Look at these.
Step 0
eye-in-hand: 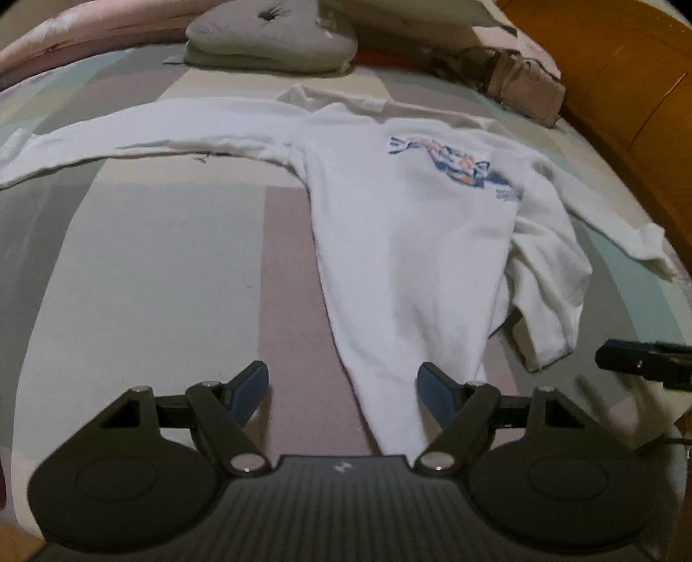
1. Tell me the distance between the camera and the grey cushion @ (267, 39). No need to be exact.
I'd estimate 15 inches.
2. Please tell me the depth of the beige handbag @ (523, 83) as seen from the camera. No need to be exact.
I'd say 23 inches.
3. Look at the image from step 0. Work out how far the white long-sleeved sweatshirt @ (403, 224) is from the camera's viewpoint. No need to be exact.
10 inches or so.
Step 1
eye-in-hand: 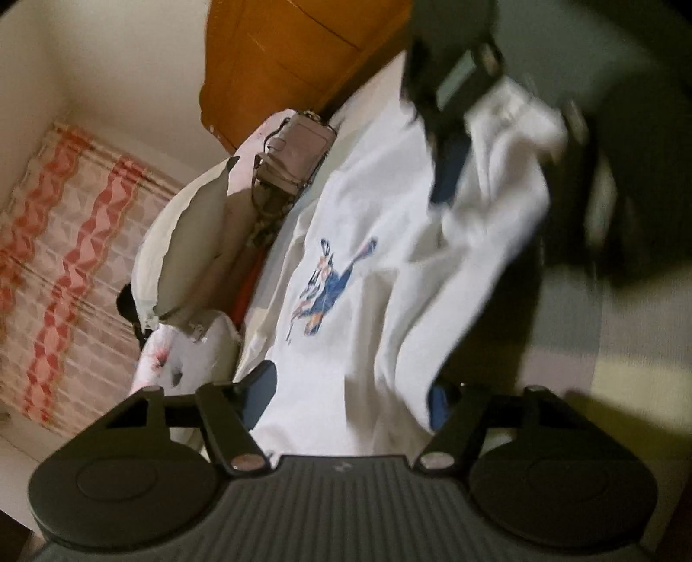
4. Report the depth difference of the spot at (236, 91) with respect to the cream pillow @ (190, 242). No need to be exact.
20 inches farther.
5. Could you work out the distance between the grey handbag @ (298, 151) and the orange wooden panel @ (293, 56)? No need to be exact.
Straight line: 17 inches.
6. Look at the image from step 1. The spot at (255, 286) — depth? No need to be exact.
I'd estimate 29 inches.
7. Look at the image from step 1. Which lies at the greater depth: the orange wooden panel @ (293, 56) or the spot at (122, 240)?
I'd go with the spot at (122, 240).
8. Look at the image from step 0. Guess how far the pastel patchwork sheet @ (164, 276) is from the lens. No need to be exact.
I'd estimate 7 inches.
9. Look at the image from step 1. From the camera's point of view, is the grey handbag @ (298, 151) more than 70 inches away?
No
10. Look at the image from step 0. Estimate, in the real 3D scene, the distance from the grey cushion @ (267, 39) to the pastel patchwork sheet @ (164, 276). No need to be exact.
Just about 17 inches.
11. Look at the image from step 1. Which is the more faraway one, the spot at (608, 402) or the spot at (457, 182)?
That would be the spot at (457, 182).
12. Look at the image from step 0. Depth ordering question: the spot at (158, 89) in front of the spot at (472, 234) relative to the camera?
No
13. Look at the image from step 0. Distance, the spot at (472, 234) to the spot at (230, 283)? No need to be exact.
It comes to 7 inches.
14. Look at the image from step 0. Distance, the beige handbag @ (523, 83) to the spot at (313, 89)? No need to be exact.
roughly 23 inches
